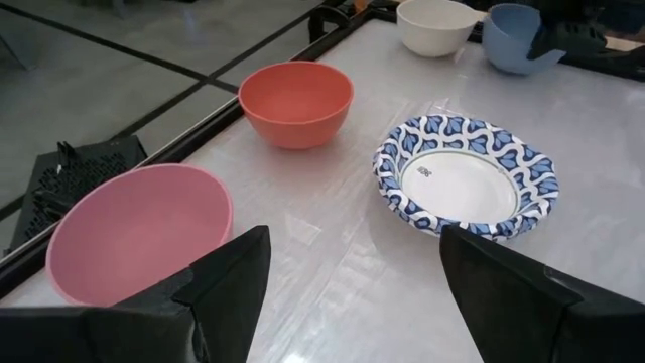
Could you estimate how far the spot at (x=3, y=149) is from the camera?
approximately 181.9 cm
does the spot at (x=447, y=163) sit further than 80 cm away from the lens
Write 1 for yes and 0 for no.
0
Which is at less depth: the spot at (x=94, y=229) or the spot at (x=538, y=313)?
the spot at (x=538, y=313)
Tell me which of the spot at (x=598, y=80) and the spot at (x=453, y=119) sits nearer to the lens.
the spot at (x=453, y=119)
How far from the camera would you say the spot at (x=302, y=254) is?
approximately 34.2 cm
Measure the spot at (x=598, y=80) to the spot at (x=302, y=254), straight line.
approximately 67.8 cm
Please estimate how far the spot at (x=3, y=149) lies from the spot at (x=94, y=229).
approximately 221.6 cm
